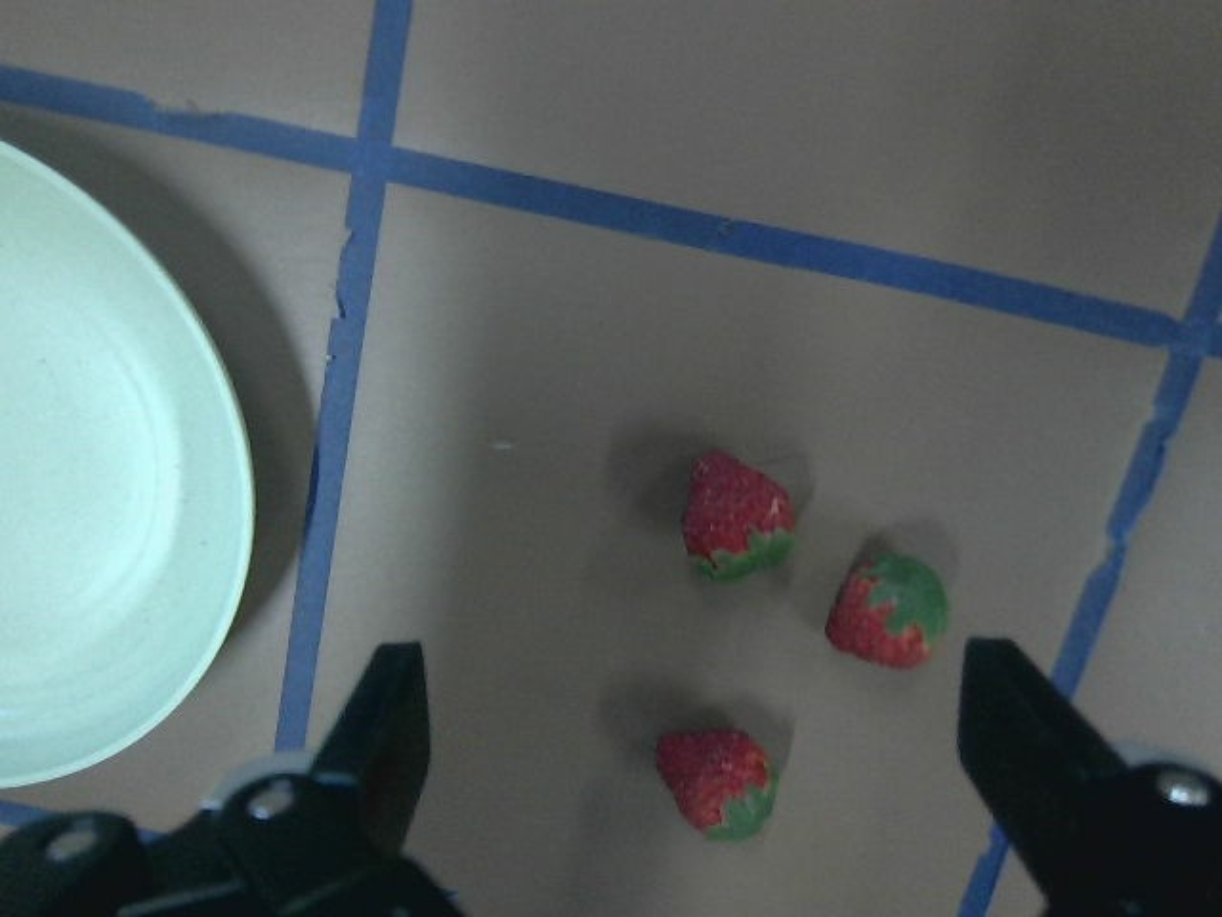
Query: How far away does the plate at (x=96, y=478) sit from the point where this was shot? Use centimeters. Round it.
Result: Depth: 27cm.
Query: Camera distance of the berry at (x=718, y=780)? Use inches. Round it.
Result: I'd estimate 10in.
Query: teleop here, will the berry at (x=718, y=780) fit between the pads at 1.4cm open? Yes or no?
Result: no
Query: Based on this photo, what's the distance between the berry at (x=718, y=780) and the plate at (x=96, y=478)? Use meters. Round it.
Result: Estimated: 0.21m.
